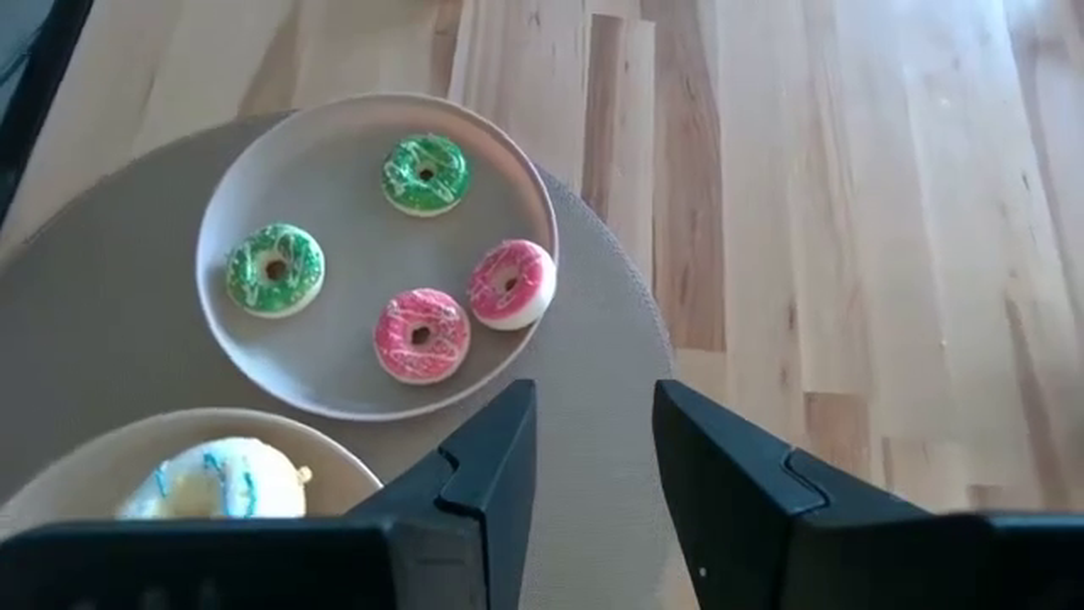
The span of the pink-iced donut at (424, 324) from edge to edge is 47 mm.
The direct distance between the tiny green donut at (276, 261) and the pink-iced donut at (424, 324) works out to 84 mm.
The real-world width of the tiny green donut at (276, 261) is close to 50 mm.
